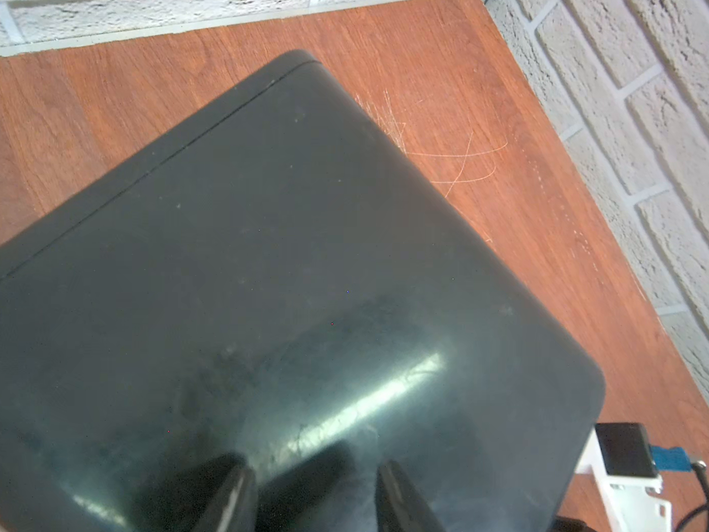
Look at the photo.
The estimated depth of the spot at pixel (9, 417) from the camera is 75 millimeters.
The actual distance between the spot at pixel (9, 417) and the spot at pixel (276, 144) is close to 110 millimeters.
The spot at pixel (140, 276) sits 96 millimeters from the camera.
